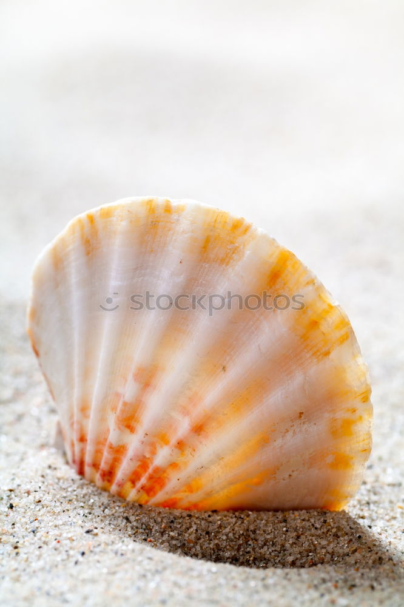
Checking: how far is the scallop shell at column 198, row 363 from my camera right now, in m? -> Close to 0.086 m.
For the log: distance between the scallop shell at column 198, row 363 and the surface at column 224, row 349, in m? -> Somewhere around 0.003 m.
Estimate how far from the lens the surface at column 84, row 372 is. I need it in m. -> Close to 0.094 m.
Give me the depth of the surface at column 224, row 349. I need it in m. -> Looks like 0.086 m.
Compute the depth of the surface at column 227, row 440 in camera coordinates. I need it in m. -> The surface at column 227, row 440 sits about 0.088 m away.
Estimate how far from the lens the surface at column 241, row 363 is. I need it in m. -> About 0.086 m from the camera.
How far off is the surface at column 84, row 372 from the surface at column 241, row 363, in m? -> About 0.020 m apart.
